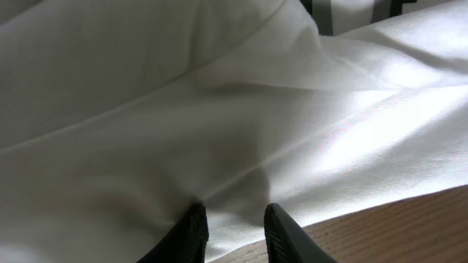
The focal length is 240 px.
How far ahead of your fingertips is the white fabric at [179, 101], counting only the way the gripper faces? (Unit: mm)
10 mm
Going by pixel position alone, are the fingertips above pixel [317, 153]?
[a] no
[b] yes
a
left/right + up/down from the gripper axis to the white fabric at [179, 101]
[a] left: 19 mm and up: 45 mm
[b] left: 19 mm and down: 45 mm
a
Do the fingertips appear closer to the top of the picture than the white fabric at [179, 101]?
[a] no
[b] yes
a
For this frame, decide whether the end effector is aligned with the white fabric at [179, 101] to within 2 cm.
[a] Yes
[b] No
b
